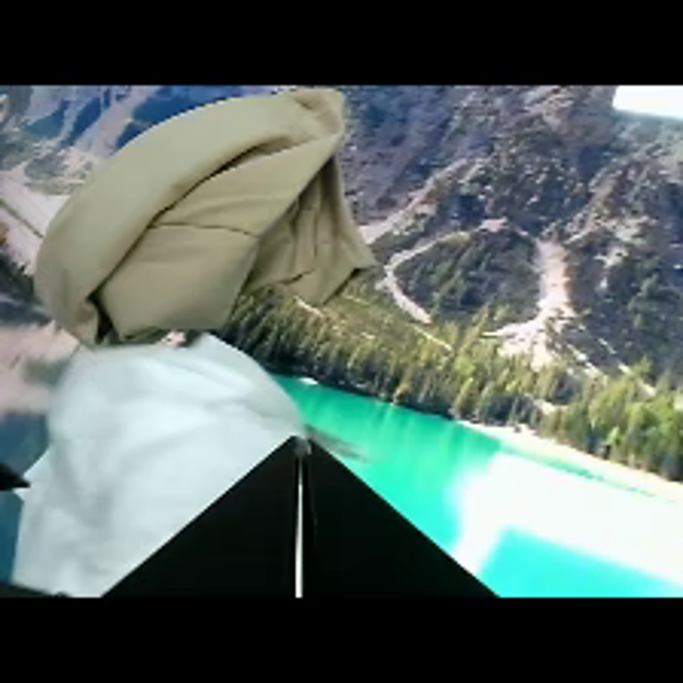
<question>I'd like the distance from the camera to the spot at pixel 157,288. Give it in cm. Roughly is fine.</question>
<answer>57 centimeters.</answer>
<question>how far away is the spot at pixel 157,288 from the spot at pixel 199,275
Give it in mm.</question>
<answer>About 36 millimeters apart.</answer>
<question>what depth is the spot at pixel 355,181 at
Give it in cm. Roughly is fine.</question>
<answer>66 centimeters, roughly.</answer>
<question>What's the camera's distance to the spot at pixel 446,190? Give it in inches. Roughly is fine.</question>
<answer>The depth is 25 inches.</answer>
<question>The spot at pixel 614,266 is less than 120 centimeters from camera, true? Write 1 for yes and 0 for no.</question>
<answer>1</answer>
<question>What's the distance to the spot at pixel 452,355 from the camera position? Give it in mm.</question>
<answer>Close to 570 millimeters.</answer>
